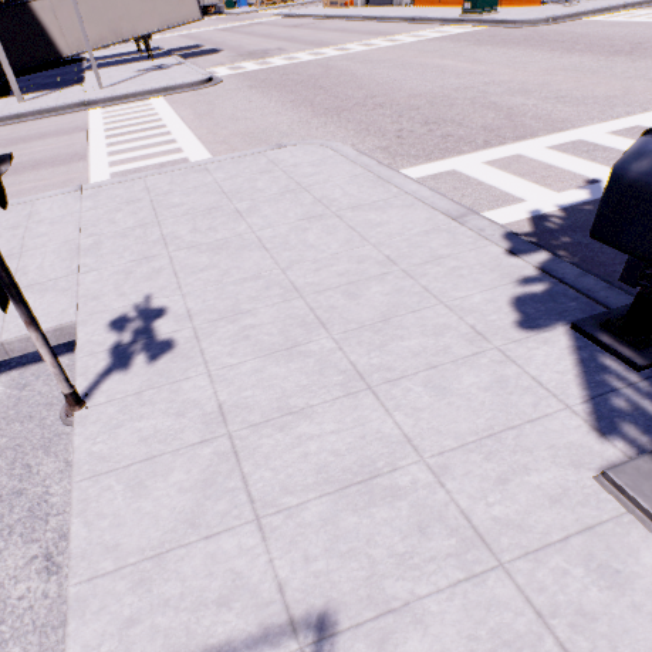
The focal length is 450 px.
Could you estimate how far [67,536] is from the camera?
3125 mm

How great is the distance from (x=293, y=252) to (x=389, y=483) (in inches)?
144

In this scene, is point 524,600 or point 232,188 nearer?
point 524,600

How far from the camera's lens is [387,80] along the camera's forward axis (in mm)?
16576

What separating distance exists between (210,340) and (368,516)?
2.45 metres

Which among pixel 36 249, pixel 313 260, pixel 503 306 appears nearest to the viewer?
pixel 503 306

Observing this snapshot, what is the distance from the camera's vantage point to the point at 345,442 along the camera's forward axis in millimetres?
3444

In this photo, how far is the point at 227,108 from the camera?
49.9ft

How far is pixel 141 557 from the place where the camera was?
2709 mm

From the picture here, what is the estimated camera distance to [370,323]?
4.68 metres

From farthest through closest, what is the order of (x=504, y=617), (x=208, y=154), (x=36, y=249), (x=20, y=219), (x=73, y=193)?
(x=208, y=154), (x=73, y=193), (x=20, y=219), (x=36, y=249), (x=504, y=617)

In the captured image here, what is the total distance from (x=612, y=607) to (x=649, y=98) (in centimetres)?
1276

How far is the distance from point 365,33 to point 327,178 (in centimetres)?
2602

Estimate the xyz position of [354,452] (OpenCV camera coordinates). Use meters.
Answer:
(0.20, 0.95, 3.37)

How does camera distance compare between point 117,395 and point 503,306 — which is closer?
point 117,395

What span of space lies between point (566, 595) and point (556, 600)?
0.06 meters

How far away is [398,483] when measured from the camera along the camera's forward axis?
10.3 ft

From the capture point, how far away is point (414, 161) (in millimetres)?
9477

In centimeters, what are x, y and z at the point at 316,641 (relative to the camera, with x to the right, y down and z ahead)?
(-6, 170, 234)

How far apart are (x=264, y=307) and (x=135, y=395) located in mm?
1714

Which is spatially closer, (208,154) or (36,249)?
(36,249)

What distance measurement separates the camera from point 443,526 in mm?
2880

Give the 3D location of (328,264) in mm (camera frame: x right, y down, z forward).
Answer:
(3, -735, 5716)
